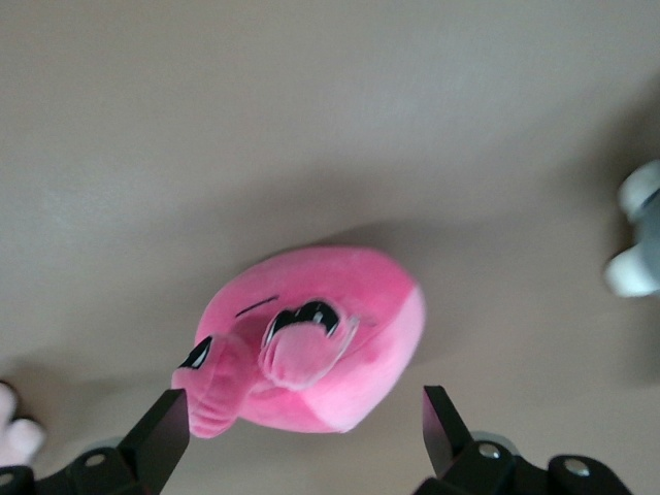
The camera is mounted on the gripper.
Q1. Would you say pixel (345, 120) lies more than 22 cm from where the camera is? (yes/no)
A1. Yes.

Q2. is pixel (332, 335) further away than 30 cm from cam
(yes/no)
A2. No.

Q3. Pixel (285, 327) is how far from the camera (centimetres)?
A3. 23.2 cm.

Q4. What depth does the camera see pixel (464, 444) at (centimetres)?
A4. 11.2 cm.

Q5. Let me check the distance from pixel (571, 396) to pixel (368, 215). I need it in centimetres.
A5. 27.6 cm.

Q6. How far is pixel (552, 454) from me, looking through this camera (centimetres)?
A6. 41.8 cm.

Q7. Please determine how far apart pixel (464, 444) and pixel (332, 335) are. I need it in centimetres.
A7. 11.9 cm.

